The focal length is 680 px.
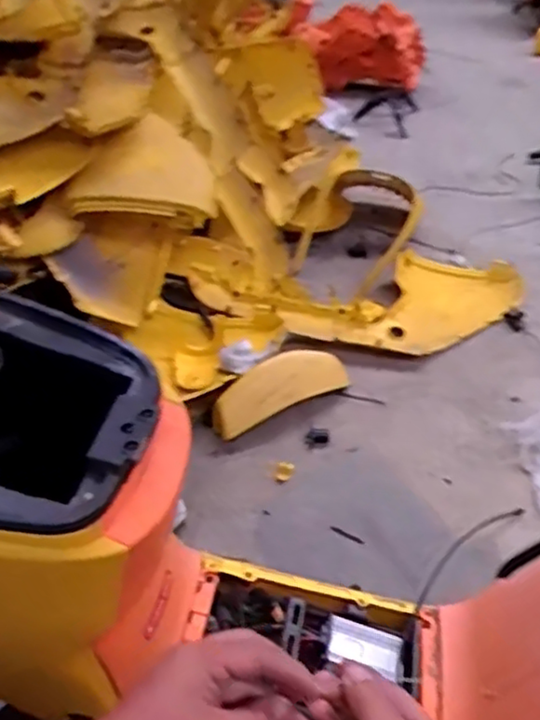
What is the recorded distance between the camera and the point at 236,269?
1.802 metres

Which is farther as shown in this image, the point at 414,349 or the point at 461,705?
the point at 414,349

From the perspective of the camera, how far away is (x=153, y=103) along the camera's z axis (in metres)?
1.776

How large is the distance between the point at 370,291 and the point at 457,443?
596 millimetres

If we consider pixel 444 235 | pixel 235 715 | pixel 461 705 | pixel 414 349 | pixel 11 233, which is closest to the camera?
pixel 235 715

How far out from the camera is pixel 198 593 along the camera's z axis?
857 mm

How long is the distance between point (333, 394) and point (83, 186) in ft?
2.487

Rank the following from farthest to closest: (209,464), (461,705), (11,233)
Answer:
1. (11,233)
2. (209,464)
3. (461,705)

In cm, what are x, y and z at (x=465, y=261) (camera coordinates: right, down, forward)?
(56.8, -28.6, 197.6)

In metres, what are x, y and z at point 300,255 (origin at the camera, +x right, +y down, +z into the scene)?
(0.084, -0.288, 1.885)

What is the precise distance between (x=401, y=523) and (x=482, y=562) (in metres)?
0.153

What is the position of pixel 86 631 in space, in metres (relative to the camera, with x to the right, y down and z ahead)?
(-0.169, 0.249, 0.611)

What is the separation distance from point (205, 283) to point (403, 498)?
0.824 m

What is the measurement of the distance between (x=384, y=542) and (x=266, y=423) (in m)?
0.334

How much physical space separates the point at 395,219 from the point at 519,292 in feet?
2.056

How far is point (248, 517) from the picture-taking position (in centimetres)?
118.0

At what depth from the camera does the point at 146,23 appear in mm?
2108

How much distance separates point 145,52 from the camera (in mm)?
2104

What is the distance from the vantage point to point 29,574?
538 millimetres

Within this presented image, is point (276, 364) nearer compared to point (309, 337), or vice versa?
point (276, 364)

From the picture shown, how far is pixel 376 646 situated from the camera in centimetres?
85.1

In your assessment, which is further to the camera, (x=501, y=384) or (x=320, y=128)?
(x=320, y=128)

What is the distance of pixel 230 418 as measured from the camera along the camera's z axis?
1341 millimetres
